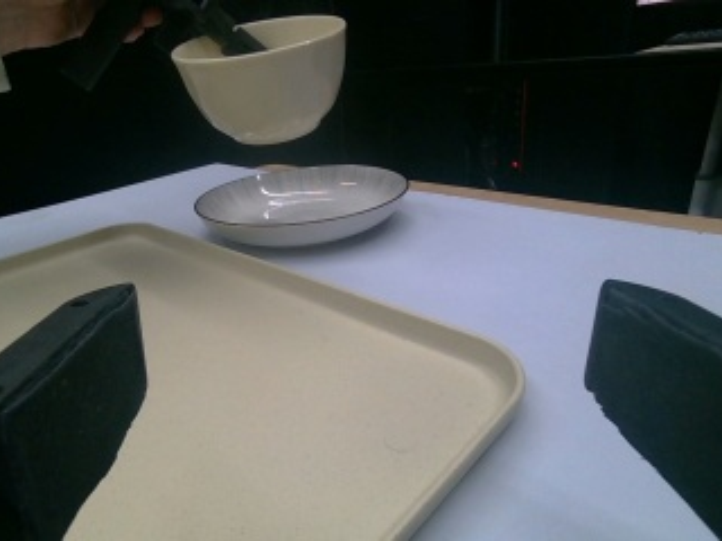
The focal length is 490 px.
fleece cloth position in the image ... not in frame
